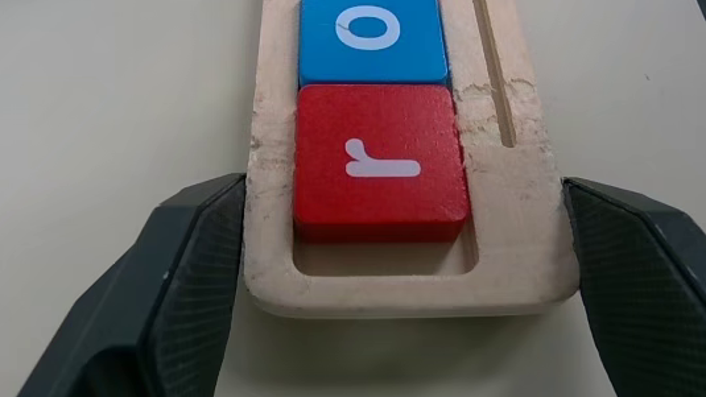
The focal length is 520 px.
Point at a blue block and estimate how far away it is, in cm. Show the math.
Pixel: (370, 32)
Edges: (299, 32), (441, 31)
Size in pixels = √((441 - 299)² + (32 - 31)²) = 142 px
Actual size ≈ 3.0 cm
Depth = focal length · actual size / size in pixels = 520 · 3.0 / 142 = 11.0 cm
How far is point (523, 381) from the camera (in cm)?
9.0
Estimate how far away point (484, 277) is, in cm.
8.9
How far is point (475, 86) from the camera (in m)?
0.107
